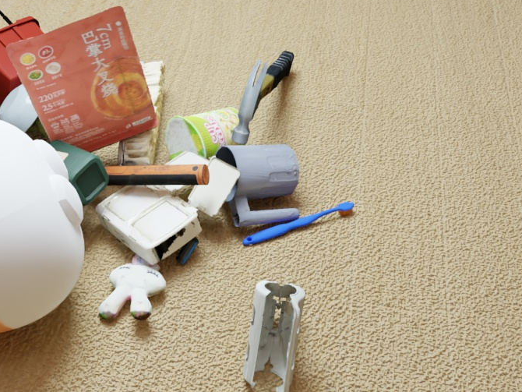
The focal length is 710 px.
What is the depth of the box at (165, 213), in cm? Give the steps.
Opposite edges: (214, 157), (146, 262)
Physical size ≈ 17.8 cm
Apparent size = √((214 - 146)² + (262 - 157)²) = 125 px
Depth = focal length × physical size / apparent size = 710 × 17.8 / 125 = 101.1 cm
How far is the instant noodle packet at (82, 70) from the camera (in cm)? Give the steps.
Opposite edges: (62, 26), (105, 146)
Physical size ≈ 17.9 cm
Apparent size = √((105 - 62)² + (146 - 26)²) = 127 px
Depth = focal length × physical size / apparent size = 710 × 17.9 / 127 = 100.1 cm
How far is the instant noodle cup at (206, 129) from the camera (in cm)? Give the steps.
Opposite edges: (165, 136), (238, 123)
Physical size ≈ 11.8 cm
Apparent size = √((238 - 165)² + (136 - 123)²) = 74 px
Depth = focal length × physical size / apparent size = 710 × 11.8 / 74 = 113.2 cm
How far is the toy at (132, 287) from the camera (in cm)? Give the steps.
Opposite edges: (99, 316), (158, 267)
Physical size ≈ 10.2 cm
Apparent size = √((158 - 99)² + (316 - 267)²) = 77 px
Depth = focal length × physical size / apparent size = 710 × 10.2 / 77 = 94.1 cm
